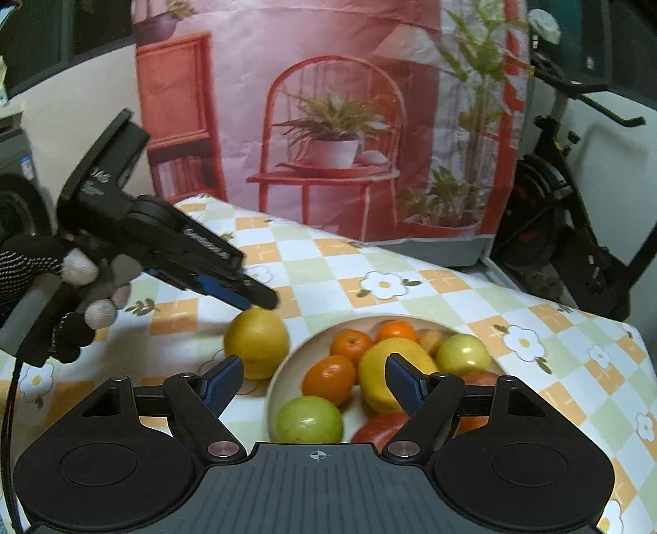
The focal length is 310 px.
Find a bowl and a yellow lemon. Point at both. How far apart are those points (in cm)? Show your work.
Bowl: pixel (283, 388), depth ≈ 22.2 cm
Yellow lemon: pixel (256, 336), depth ≈ 22.4 cm
Offset in the image plane ≈ 4.4 cm
Depth offset = 22.4 - 22.2 = 0.2 cm
Total distance = √(offset in the image plane² + depth offset²) = √(4.4² + 0.2²) = 4.4 cm
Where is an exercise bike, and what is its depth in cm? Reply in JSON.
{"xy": [534, 238], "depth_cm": 97.7}
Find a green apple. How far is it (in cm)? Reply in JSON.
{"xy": [306, 420], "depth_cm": 17.1}
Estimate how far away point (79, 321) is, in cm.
16.2
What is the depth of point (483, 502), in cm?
3.7
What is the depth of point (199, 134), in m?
0.699
